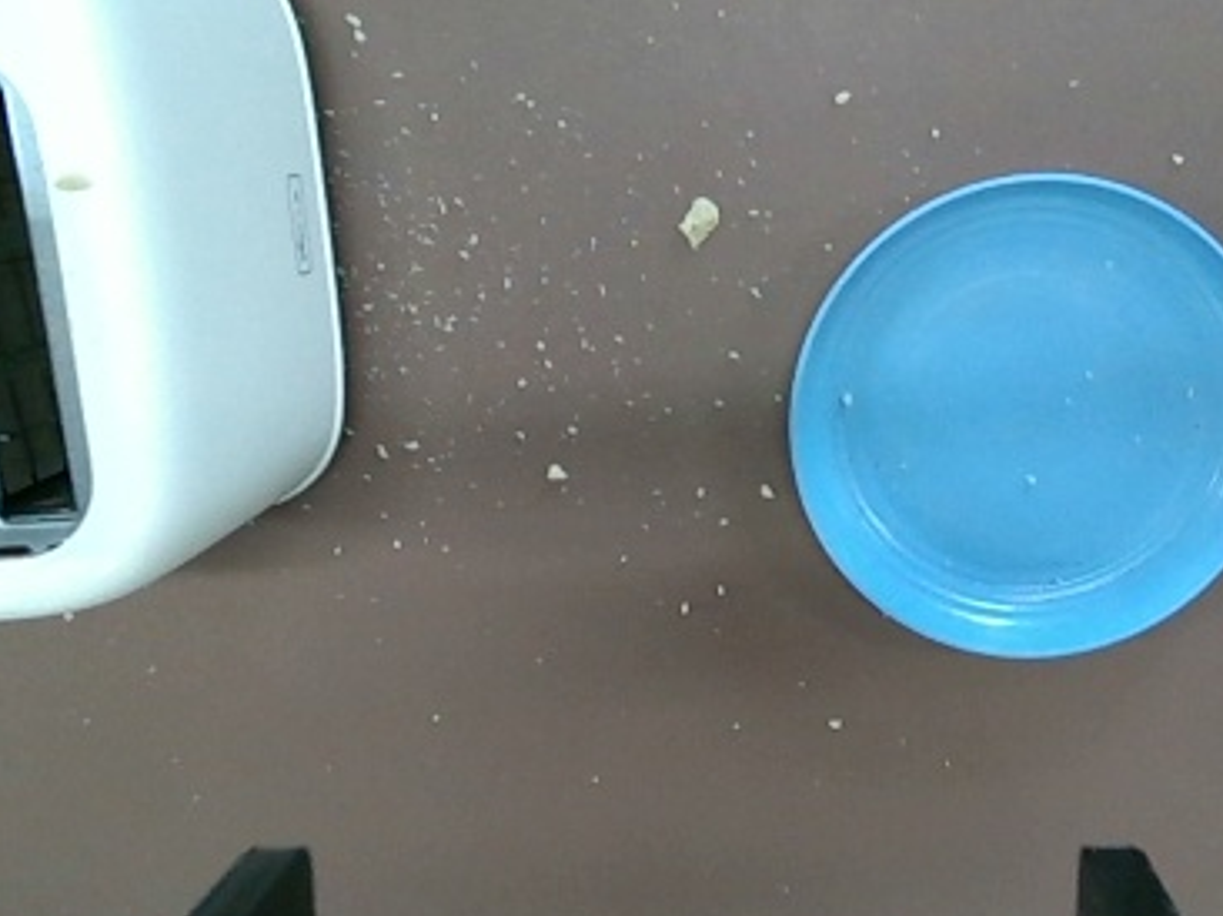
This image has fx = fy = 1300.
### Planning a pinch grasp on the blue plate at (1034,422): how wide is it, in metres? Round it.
approx. 0.20 m

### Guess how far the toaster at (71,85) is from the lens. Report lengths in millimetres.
approx. 360 mm

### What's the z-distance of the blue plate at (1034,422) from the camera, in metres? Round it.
approx. 0.53 m

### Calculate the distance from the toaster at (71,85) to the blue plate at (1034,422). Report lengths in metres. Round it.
approx. 0.36 m

